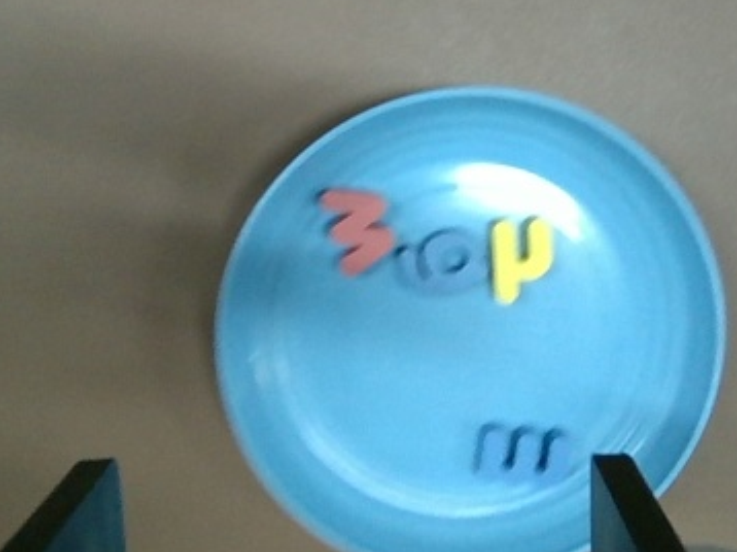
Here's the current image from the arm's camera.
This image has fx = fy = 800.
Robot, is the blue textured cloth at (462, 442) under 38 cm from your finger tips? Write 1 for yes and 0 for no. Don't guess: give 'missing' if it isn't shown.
missing
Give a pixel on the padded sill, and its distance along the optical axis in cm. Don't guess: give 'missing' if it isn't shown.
missing
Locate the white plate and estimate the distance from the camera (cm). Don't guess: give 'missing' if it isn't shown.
missing
